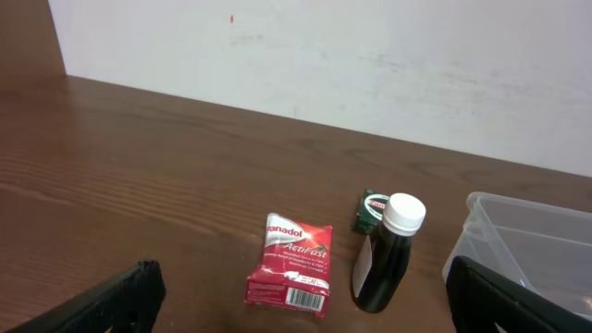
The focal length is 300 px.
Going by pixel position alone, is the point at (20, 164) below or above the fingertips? above
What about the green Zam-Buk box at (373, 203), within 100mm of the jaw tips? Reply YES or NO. NO
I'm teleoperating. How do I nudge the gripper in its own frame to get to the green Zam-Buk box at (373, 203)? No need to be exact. right by 92mm; down by 131mm; forward by 244mm
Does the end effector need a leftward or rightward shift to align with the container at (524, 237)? right
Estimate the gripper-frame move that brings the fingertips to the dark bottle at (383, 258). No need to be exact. right by 68mm; down by 99mm; forward by 113mm
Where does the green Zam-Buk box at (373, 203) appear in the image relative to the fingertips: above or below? above
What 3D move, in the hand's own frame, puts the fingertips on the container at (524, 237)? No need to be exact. right by 216mm; down by 113mm; forward by 156mm
